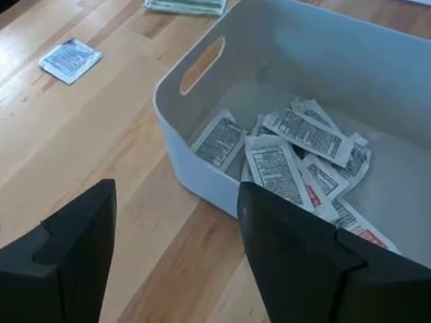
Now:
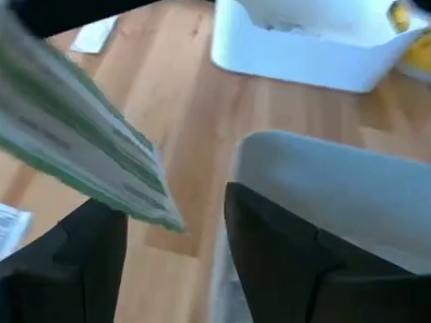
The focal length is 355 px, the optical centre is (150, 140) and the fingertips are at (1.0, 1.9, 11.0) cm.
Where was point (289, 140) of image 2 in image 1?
[293, 6]
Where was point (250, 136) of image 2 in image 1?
out of view
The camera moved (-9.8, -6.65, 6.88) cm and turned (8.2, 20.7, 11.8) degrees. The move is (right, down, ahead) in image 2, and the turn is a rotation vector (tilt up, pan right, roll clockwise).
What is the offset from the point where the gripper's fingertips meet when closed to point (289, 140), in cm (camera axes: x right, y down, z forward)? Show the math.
In image 1: (293, 6)
Lens distortion: small
Corrected for the turn = (293, 6) rotated by (-8.2, -20.7, -11.8) degrees = (134, 57)
Disparity in x = 134 - 289 = -155 px
Pixels from centre = 134 - 150 = -16 px
Depth = (focal length * move right - pixels from centre * move ahead) / disparity = (355 * (-9.8) - (-16) * 6.88) / (-155) = (-3479 - (-110.08)) / (-155) = -3368.92 / (-155) = 21.7 cm
Right of the camera = (x - centre x) * depth / focal length = (289 - 150) * 21.7 / 355 = 8.5 cm
Down from the camera = (y - centre y) * depth / focal length = (140 - 140) * 21.7 / 355 = 0.0 cm
Offset = (right, down, depth) - fingertips = (8.5, 0.0, 21.7) - (1.0, 1.9, 11.0) = (7.5, -1.9, 10.7) cm
Between the fingers? no
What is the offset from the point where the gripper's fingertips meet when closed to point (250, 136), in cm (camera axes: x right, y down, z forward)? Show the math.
In image 1: out of view, so can't triangulate
Estimated depth ~ 20.6 cm
Right of the camera = (x - centre x) * depth / focal length = (250 - 150) * 20.6 / 355 = 5.8 cm
Down from the camera = (y - centre y) * depth / focal length = (136 - 140) * 20.6 / 355 = -0.2 cm
Offset = (right, down, depth) - fingertips = (5.8, -0.2, 20.6) - (1.0, 1.9, 11.0) = (4.8, -2.1, 9.6) cm
Between the fingers? no
